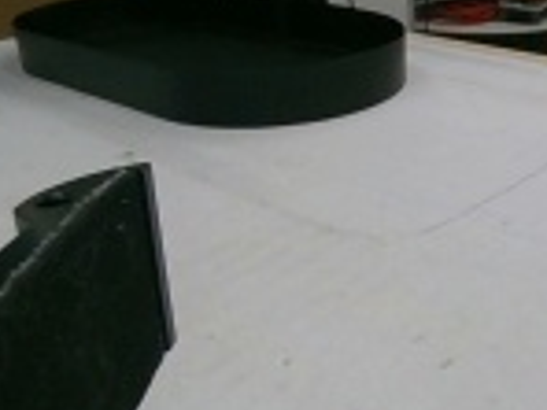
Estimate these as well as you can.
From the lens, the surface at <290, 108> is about 41.1 cm away.
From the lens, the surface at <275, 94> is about 40.8 cm away.
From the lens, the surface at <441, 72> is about 47.9 cm away.
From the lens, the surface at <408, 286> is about 25.7 cm away.
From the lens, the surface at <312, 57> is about 53.5 cm away.
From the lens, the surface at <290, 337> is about 24.1 cm away.
